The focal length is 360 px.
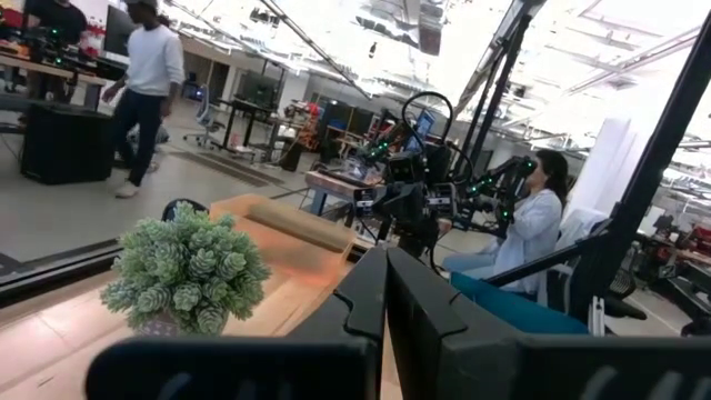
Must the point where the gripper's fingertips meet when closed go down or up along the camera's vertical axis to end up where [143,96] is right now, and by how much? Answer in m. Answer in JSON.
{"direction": "up", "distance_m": 0.887}

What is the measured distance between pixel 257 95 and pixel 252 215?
15.625ft

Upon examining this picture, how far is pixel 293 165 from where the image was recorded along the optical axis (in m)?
5.159

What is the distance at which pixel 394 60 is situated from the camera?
504.8cm

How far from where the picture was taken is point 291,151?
514.4 centimetres

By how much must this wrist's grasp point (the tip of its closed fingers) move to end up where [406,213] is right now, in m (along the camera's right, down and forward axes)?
(0.076, 0.000, 0.541)

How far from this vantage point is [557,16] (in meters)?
3.810

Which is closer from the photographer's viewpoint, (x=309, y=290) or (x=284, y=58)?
(x=309, y=290)

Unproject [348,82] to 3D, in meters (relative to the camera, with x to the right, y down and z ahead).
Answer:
(-0.142, -1.735, 5.182)

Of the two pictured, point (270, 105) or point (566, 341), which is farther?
point (270, 105)

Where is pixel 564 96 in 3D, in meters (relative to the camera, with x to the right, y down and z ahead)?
(2.556, -1.323, 4.410)

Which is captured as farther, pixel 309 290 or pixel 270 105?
pixel 270 105

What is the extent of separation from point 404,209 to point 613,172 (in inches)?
153.92

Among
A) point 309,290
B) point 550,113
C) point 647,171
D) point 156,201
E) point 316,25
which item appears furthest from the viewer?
point 316,25

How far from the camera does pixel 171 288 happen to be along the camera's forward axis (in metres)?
0.304

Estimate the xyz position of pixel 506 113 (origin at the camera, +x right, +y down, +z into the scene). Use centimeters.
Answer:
(194.4, -117.4, 471.0)

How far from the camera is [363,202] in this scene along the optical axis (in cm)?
68.9

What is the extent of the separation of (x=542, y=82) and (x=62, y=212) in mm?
4980

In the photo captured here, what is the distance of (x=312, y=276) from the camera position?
2.080 ft

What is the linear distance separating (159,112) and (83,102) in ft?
2.733

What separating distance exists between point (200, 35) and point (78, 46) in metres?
2.438

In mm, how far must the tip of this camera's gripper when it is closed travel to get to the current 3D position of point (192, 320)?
270

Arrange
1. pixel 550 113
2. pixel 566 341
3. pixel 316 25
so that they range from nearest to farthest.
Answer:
1. pixel 566 341
2. pixel 550 113
3. pixel 316 25

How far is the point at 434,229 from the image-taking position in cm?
73.6

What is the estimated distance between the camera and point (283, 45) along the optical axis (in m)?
5.180

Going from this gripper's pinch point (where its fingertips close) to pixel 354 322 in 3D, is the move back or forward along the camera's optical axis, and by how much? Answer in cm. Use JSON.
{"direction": "back", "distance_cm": 4.7}

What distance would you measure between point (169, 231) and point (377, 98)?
5111 millimetres
